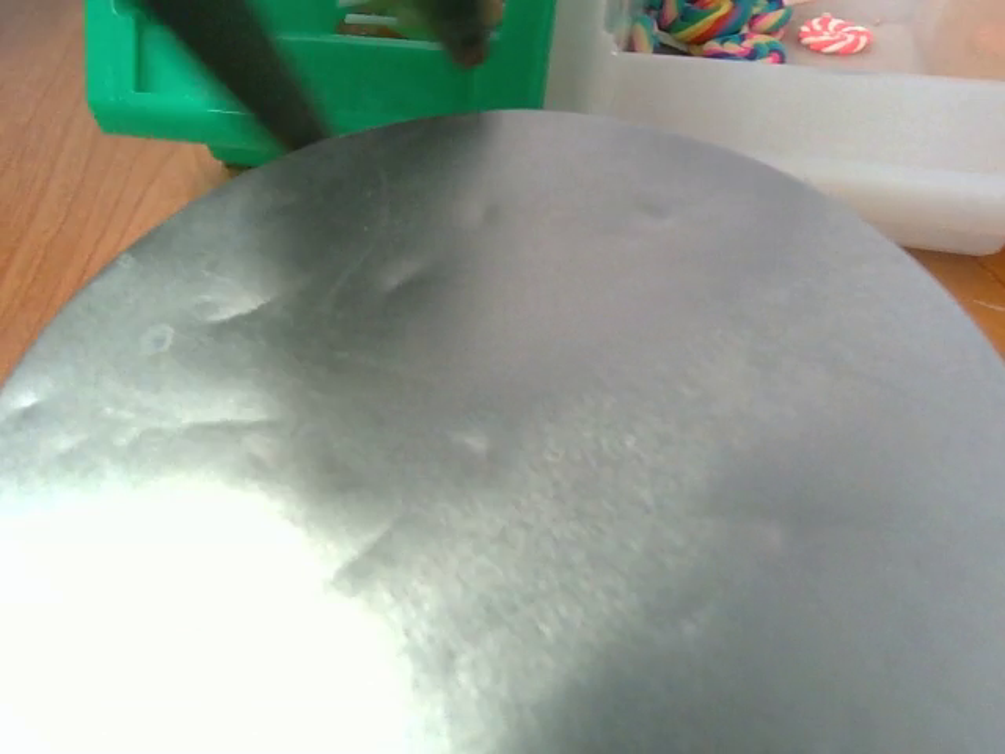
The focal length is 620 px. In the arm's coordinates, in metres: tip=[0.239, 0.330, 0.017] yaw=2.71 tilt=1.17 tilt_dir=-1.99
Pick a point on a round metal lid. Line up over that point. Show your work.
Round metal lid: pixel (518, 432)
Going straight down, the gripper lands at: (510, 594)
Error right in the picture ≈ 0.003 m
Error up in the picture ≈ -0.010 m, ignoring height (the point only appears above the landing spot because of the viewpoint)
Picture right, in the arm's axes = (cos(yaw), sin(yaw)) = (cos(2.71), sin(2.71)) = (-0.908, 0.418)
Picture up, in the arm's axes = (-sin(yaw), cos(yaw)) = (-0.418, -0.908)
Move = error right · picture right + error up · picture up = 0.003 · (-0.908, 0.418) + (-0.010) · (-0.418, -0.908) = (0.001, 0.010) m
Target = tip + move = (0.239, 0.330) + (0.001, 0.010) = (0.240, 0.340) m
Length of the move = √(0.001² + 0.010²) = 0.010 m
Lined up already (within 0.02 m)? 0.010 < 0.02, so yes
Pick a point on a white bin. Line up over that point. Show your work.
White bin: pixel (895, 126)
Going straight down, the gripper lands at: (510, 594)
Error right in the picture ≈ 0.077 m
Error up in the picture ≈ 0.079 m
Picture right, in the arm's axes = (cos(yaw), sin(yaw)) = (cos(2.71), sin(2.71)) = (-0.908, 0.418)
Picture up, in the arm's axes = (-sin(yaw), cos(yaw)) = (-0.418, -0.908)
Move = error right · picture right + error up · picture up = 0.077 · (-0.908, 0.418) + 0.079 · (-0.418, -0.908) = (-0.103, -0.040) m
Target = tip + move = (0.239, 0.330) + (-0.103, -0.040) = (0.136, 0.290) m
Length of the move = √((-0.103)² + (-0.040)²) = 0.110 m
Lined up already (within 0.02 m)? 0.110 ≥ 0.02, so no
